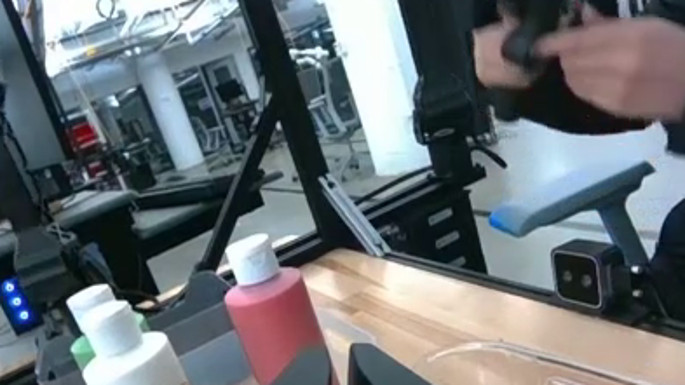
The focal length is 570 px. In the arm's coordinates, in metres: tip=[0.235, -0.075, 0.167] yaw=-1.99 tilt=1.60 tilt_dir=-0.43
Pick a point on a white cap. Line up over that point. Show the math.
White cap: pixel (253, 260)
Going straight down, the gripper lands: below the image
Gap right in the image ≈ -0.048 m
Gap up in the image ≈ 0.238 m
Image right, in the arm's axes = (cos(yaw), sin(yaw)) = (cos(-1.99), sin(-1.99)) = (-0.407, -0.913)
Image up, in the arm's axes = (-sin(yaw), cos(yaw)) = (0.913, -0.407)
Move = gap right × image right + gap up × image up = -0.048 × (-0.407, -0.913) + 0.238 × (0.913, -0.407) = (0.237, -0.053) m
Goal = tip + move = (0.235, -0.075) + (0.237, -0.053) = (0.472, -0.128) m
Distance to move = √(0.237² + (-0.053)²) = 0.243 m
Lined up before moving (within 0.02 m)? 0.243 ≥ 0.02, so no
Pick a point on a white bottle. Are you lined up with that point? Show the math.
White bottle: pixel (136, 382)
Going straight down, the gripper lands: below the image
Gap right in the image ≈ -0.125 m
Gap up in the image ≈ 0.181 m
Image right, in the arm's axes = (cos(yaw), sin(yaw)) = (cos(-1.99), sin(-1.99)) = (-0.407, -0.913)
Image up, in the arm's axes = (-sin(yaw), cos(yaw)) = (0.913, -0.407)
Move = gap right × image right + gap up × image up = -0.125 × (-0.407, -0.913) + 0.181 × (0.913, -0.407) = (0.216, 0.040) m
Goal = tip + move = (0.235, -0.075) + (0.216, 0.040) = (0.451, -0.035) m
Distance to move = √(0.216² + 0.040²) = 0.220 m
Lined up (within 0.02 m)? 0.220 ≥ 0.02, so no
